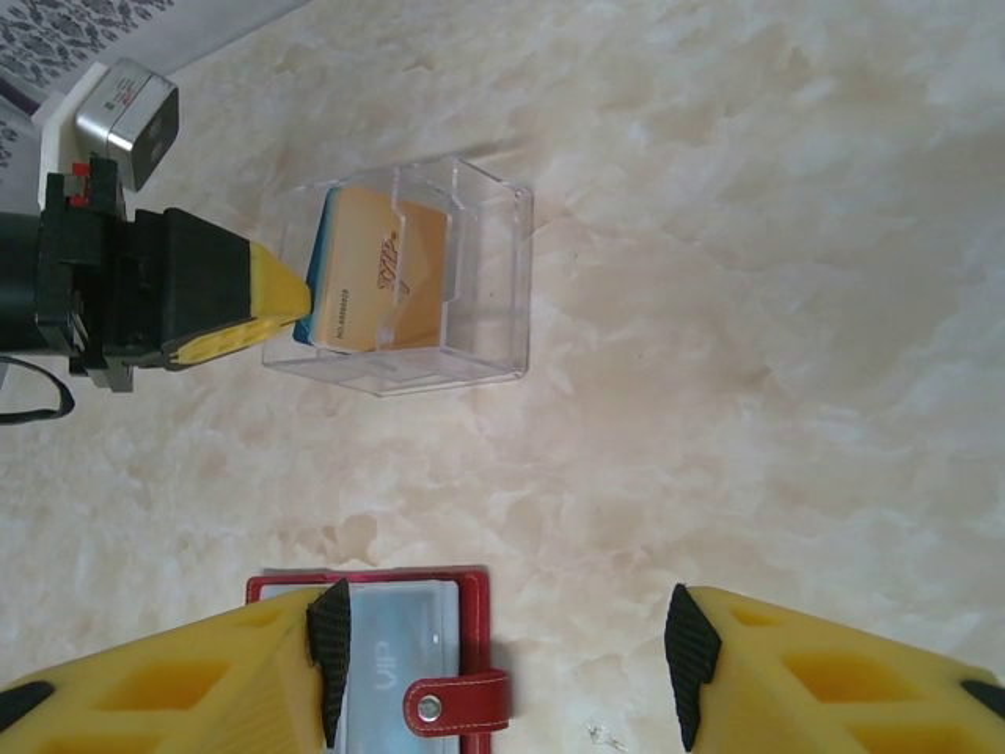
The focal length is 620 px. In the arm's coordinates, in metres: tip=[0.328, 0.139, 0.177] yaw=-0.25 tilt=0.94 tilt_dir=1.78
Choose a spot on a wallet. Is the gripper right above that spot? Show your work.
Wallet: at (465, 706)
Where the gripper would land: (739, 611)
Error right in the picture ≈ -0.106 m
Error up in the picture ≈ -0.034 m
Picture right, in the arm's axes = (cos(yaw), sin(yaw)) = (cos(-0.25), sin(-0.25)) = (0.969, -0.247)
Picture up, in the arm's axes = (-sin(yaw), cos(yaw)) = (0.247, 0.969)
Move = error right · picture right + error up · picture up = -0.106 · (0.969, -0.247) + (-0.034) · (0.247, 0.969) = (-0.111, -0.007) m
Target = tip + move = (0.328, 0.139) + (-0.111, -0.007) = (0.217, 0.132) m
Length of the move = √((-0.111)² + (-0.007)²) = 0.111 m
Lined up (within 0.02 m)? 0.111 ≥ 0.02, so no
